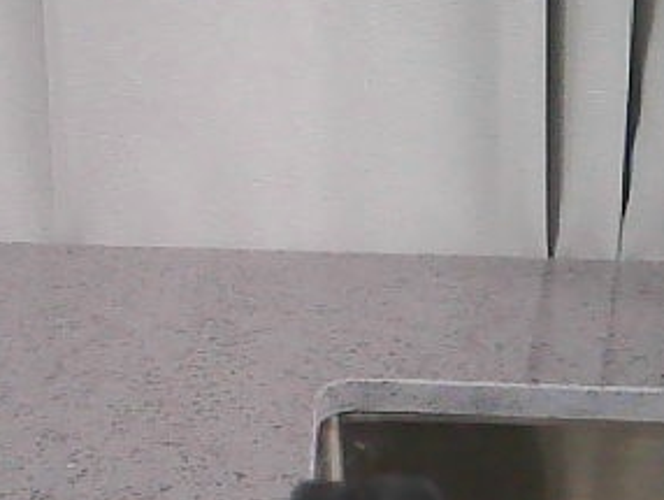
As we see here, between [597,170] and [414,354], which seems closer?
[414,354]

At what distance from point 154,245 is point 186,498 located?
0.925 feet

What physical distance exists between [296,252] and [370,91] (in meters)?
0.099

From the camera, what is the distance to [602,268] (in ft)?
2.071

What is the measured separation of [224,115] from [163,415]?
0.744 ft

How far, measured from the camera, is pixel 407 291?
589 mm

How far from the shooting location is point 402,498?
11.0cm

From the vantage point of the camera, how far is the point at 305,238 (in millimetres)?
651

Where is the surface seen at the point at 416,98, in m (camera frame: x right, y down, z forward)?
(0.046, -0.082, 0.625)

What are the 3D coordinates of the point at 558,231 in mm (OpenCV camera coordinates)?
(127, -10, 647)

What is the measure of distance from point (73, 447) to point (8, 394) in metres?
0.058

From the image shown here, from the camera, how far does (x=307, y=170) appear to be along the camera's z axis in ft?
2.097

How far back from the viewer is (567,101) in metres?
0.624

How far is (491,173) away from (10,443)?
31.8cm

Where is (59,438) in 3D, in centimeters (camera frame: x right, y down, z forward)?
(-10.3, 7.1, 43.0)

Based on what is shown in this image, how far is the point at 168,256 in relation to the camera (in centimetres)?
63.3

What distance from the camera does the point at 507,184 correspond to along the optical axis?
0.638 metres

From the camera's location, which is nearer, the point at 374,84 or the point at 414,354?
the point at 414,354

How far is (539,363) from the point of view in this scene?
513 millimetres

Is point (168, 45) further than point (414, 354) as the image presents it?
Yes

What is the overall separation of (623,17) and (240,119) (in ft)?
0.690
